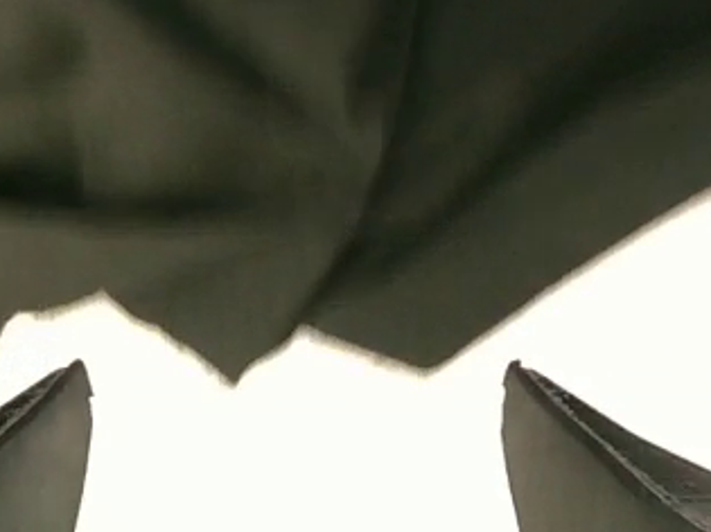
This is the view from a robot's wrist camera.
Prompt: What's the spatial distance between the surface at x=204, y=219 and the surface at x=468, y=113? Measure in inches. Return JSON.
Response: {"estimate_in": 2.8}

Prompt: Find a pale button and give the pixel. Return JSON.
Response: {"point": null}

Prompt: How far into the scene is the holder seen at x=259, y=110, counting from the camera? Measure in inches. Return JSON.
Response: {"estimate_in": null}

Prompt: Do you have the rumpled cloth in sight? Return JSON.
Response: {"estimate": true}

